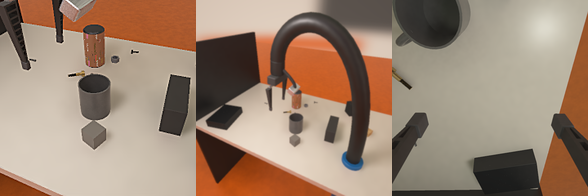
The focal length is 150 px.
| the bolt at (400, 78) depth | 29.2 centimetres |
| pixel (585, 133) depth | 124.2 centimetres |
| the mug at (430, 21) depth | 24.7 centimetres |
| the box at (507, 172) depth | 40.0 centimetres |
